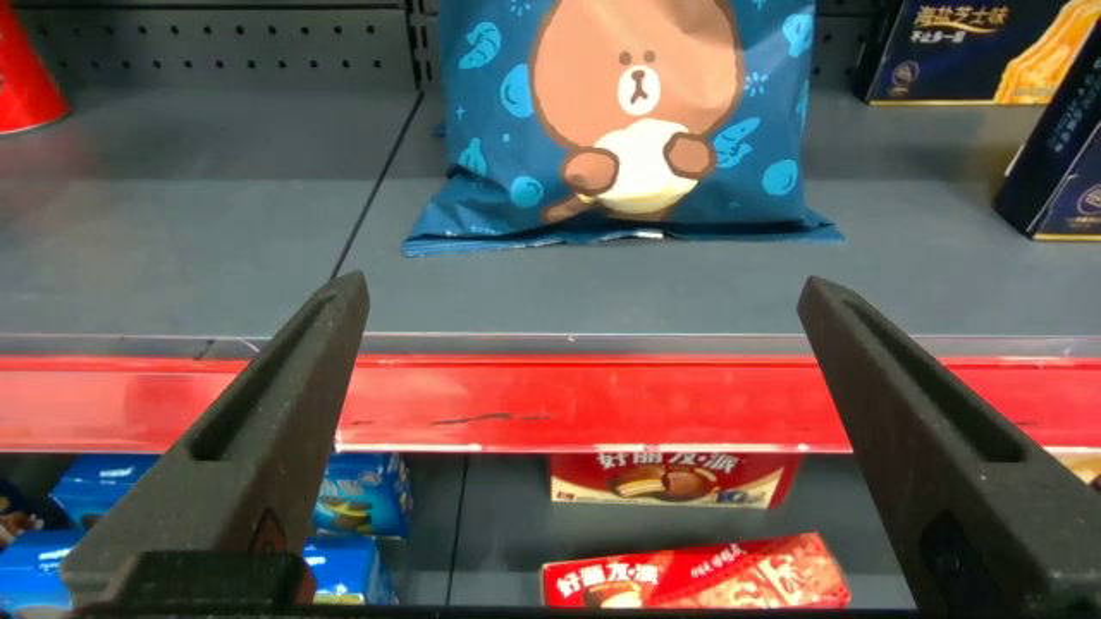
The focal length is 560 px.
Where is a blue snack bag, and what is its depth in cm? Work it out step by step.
Location: (621, 119)
Edge pixels: (445, 127), (806, 113)
Apparent size = sqrt((806 - 445)**2 + (127 - 113)**2) = 361 px
Real size ~ 17.3 cm
Distance from the camera = focal length * real size / apparent size = 560 * 17.3 / 361 = 26.8 cm
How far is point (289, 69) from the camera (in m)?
0.450
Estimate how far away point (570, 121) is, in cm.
25.9
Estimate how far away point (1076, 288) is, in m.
0.255
